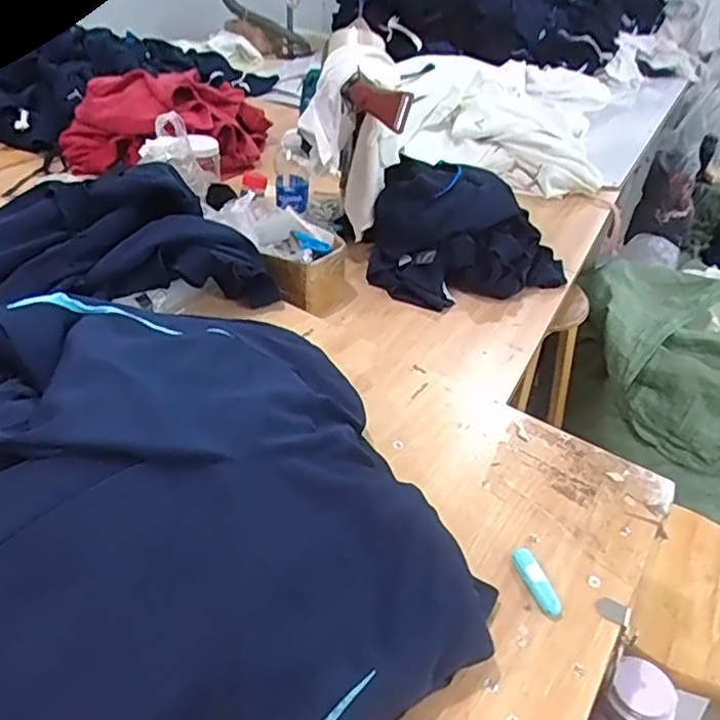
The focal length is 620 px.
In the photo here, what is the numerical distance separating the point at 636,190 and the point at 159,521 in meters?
2.52

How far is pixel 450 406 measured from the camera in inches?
30.42

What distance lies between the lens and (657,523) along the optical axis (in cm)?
64.6

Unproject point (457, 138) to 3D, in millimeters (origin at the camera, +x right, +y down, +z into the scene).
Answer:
(237, -534, 1488)

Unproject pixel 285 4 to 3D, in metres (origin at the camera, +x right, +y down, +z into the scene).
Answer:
(-0.257, -1.229, 2.130)

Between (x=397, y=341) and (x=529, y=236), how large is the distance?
1.118 feet

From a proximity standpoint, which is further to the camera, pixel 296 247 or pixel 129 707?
pixel 296 247

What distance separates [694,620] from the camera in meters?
0.79

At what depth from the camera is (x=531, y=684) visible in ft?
1.66

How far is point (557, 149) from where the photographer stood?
1372 mm

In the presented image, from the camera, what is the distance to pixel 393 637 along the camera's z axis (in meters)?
0.47

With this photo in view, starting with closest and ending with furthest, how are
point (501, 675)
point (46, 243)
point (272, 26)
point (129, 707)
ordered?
1. point (129, 707)
2. point (501, 675)
3. point (46, 243)
4. point (272, 26)

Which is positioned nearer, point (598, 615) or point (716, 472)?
point (598, 615)

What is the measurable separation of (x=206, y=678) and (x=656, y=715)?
1.412 ft

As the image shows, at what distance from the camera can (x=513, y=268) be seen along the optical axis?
104.5cm

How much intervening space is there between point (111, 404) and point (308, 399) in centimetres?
19.9

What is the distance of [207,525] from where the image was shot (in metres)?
0.46

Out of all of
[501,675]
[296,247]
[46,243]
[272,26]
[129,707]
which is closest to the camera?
[129,707]

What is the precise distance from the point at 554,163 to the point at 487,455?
0.92m

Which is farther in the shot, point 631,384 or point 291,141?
point 631,384

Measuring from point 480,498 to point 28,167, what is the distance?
1187mm

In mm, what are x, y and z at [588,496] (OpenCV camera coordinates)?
(249, 149, 671)

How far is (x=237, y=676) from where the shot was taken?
1.373 ft
